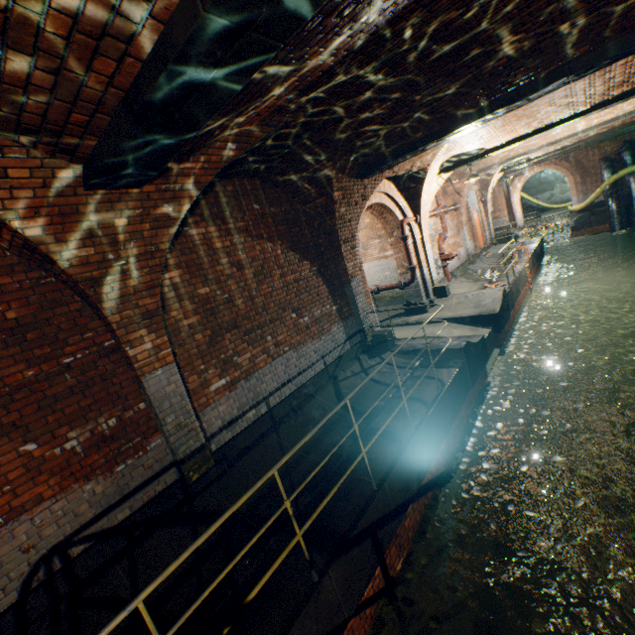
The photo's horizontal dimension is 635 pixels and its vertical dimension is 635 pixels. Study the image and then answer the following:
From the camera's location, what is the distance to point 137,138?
2441 mm

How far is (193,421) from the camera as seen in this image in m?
4.51

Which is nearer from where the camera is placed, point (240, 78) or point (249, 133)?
point (240, 78)

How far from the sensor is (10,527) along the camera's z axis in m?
3.21

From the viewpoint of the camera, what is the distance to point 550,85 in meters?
4.46

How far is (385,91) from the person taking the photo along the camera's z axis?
4121mm

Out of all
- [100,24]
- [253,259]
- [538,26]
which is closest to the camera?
[100,24]

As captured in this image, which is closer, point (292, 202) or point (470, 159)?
point (292, 202)

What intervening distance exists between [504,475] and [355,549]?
22.3ft

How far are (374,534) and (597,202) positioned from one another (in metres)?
28.9

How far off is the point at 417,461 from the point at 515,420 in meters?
7.14

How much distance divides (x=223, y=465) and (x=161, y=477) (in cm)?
82

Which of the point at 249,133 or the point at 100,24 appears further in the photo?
the point at 249,133

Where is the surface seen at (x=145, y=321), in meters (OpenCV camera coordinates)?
(-2.22, 0.06, 4.10)

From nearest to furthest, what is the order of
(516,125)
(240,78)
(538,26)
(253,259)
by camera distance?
1. (240,78)
2. (538,26)
3. (253,259)
4. (516,125)

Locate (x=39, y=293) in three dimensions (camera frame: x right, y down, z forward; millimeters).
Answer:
(-3121, -273, 3561)

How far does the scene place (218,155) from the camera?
3.84m

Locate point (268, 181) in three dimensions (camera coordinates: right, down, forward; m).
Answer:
(-0.95, -2.64, 6.15)

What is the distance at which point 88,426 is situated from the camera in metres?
3.77

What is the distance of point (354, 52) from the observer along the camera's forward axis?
9.82 feet

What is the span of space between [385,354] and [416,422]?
8.94ft

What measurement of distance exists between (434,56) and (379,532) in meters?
5.67

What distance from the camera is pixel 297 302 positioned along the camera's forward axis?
655 cm
